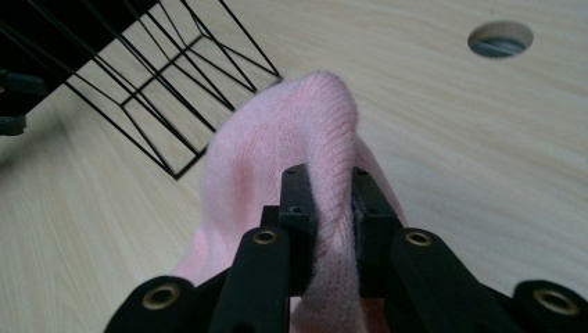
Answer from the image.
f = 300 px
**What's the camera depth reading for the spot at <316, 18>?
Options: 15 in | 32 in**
15 in

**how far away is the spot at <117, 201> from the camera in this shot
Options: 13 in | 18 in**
13 in

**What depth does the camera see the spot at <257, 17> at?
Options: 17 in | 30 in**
17 in

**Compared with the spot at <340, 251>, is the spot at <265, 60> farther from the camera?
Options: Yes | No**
Yes

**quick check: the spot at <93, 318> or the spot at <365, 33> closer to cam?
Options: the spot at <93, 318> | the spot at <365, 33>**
the spot at <93, 318>

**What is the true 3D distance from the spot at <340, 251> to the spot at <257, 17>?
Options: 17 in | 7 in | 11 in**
17 in

